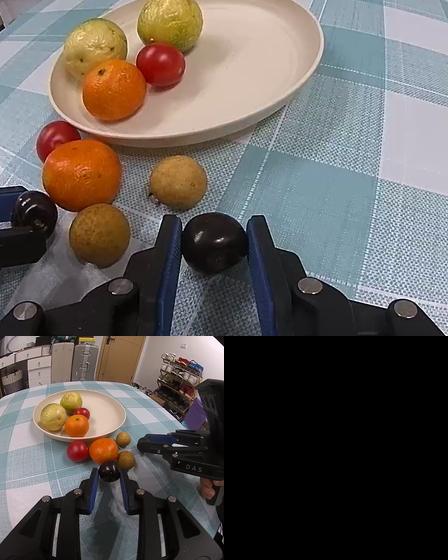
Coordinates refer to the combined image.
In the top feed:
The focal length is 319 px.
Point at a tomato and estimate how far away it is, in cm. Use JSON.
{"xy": [161, 65], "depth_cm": 19.9}
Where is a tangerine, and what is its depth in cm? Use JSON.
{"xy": [113, 90], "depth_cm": 18.1}
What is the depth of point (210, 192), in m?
0.16
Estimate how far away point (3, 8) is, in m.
2.26
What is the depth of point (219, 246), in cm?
11.5
